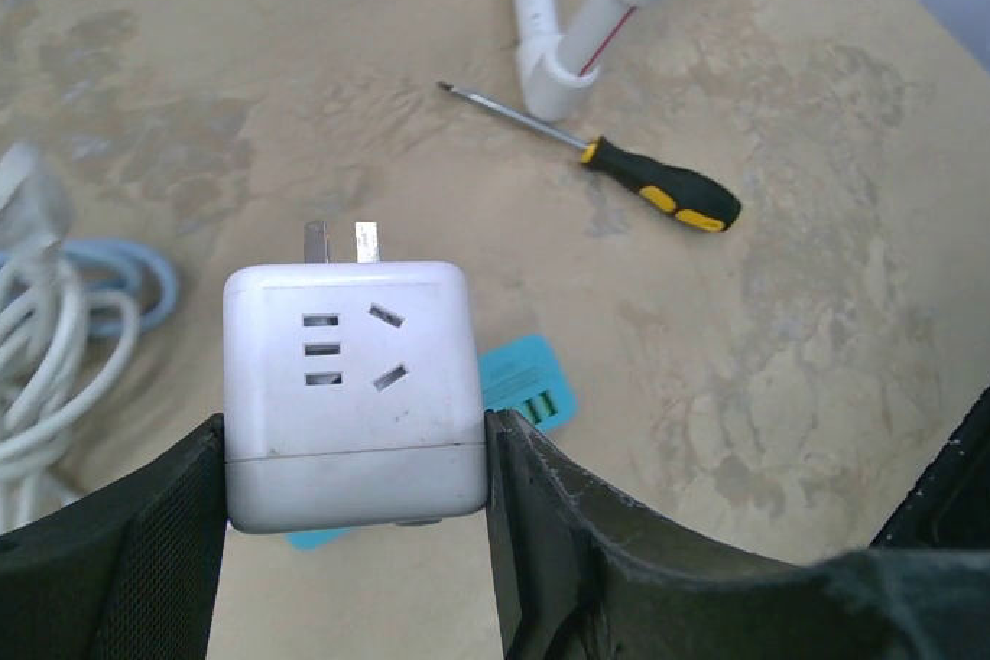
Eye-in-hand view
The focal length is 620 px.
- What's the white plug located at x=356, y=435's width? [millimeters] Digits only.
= 53
